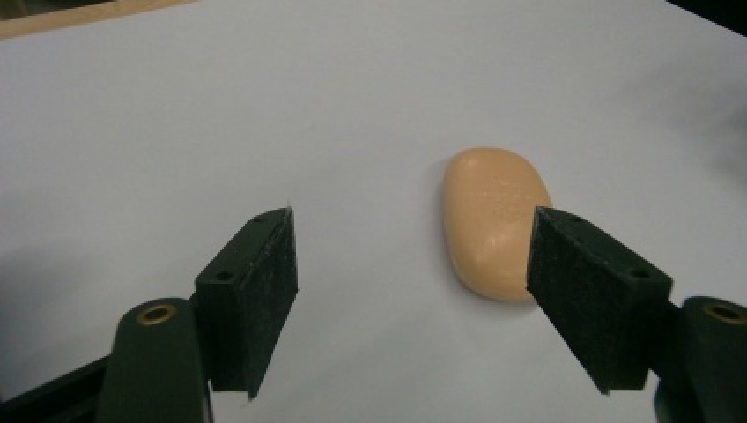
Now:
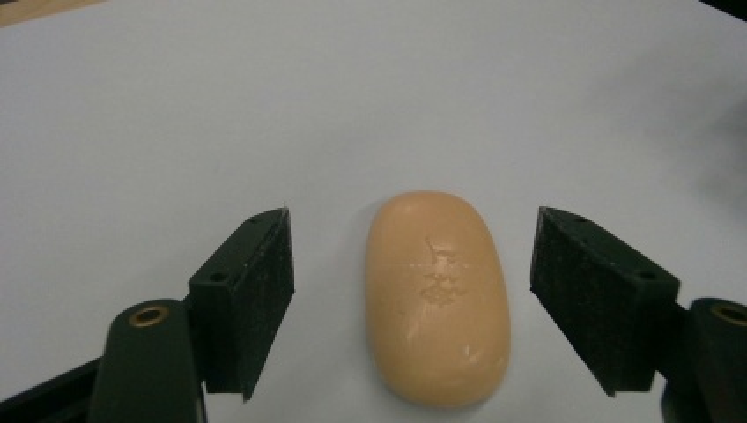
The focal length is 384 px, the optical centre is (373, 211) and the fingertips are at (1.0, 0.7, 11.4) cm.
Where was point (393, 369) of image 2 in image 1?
[469, 267]
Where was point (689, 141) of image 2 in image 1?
[707, 131]
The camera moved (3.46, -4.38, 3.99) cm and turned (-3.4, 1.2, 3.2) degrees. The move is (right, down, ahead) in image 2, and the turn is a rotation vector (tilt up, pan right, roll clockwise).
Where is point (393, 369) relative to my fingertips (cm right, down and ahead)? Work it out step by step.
In image 1: (469, 267)
Lens distortion: small
Without the rotation = (469, 267) rotated by (3.4, -1.2, -3.2) degrees = (462, 239)
Disparity in y = 239 - 369 = -130 px
Pixels from centre = 239 - 211 = 28 px
Depth = (focal length · move down - pixels from centre · move ahead) / disparity = (384 · (-4.38) - 28 · 3.99) / (-130) = (-1681.92 - 111.72) / (-130) = -1793.64 / (-130) = 13.8 cm
Right of the camera = (x - centre x) · depth / focal length = (393 - 373) · 13.8 / 384 = 0.7 cm
Down from the camera = (y - centre y) · depth / focal length = (369 - 211) · 13.8 / 384 = 5.7 cm
Offset = (right, down, depth) - fingertips = (0.7, 5.7, 13.8) - (1.0, 0.7, 11.4) = (-0.3, 5.0, 2.4) cm
Would closing now pinch that exact spot? no
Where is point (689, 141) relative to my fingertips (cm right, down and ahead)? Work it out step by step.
In image 1: (707, 131)
Lens distortion: small
Without the rotation = (707, 131) rotated by (3.4, -1.2, -3.2) degrees = (693, 90)
Disparity in y = 90 - 141 = -51 px
Pixels from centre = 90 - 211 = -121 px
Depth = (focal length · move down - pixels from centre · move ahead) / disparity = (384 · (-4.38) - (-121) · 3.99) / (-51) = (-1681.92 - (-482.79)) / (-51) = -1199.13 / (-51) = 23.5 cm
Right of the camera ≈ 19.6 cm
Down from the camera ≈ -4.3 cm
Offset = (right, down, depth) - fingertips = (19.6, -4.3, 23.5) - (1.0, 0.7, 11.4) = (18.6, -5.0, 12.1) cm
Would closing now pinch that exact spot? no
